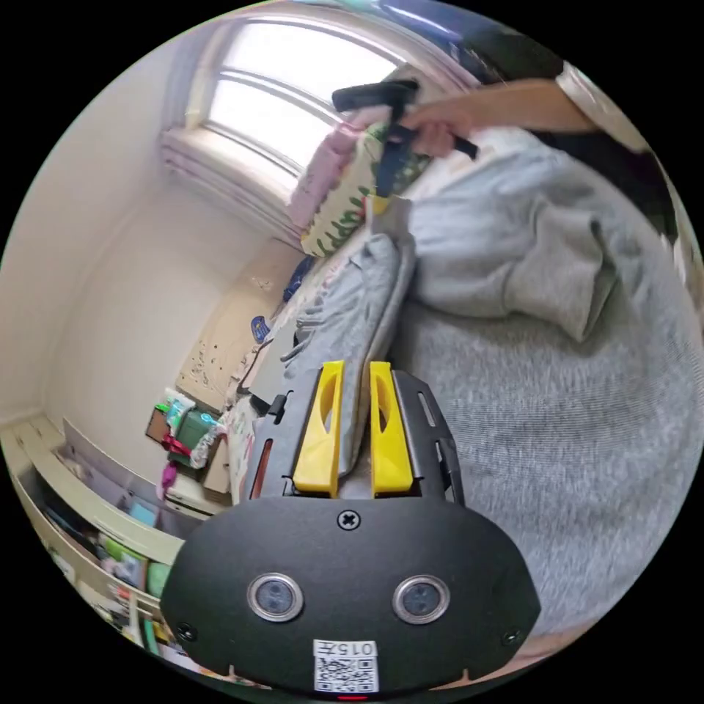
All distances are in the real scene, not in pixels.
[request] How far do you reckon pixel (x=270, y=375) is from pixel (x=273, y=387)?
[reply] about 25.4 cm
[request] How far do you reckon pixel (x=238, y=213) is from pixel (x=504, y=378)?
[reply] about 414.4 cm
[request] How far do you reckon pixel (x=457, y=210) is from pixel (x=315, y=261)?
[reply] about 252.6 cm
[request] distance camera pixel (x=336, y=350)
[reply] about 50.7 cm
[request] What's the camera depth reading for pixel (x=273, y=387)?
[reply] about 89.7 cm
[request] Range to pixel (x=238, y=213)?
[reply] about 265.2 cm
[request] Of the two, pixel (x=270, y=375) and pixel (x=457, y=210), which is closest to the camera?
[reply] pixel (x=457, y=210)
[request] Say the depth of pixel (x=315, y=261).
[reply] about 257.6 cm
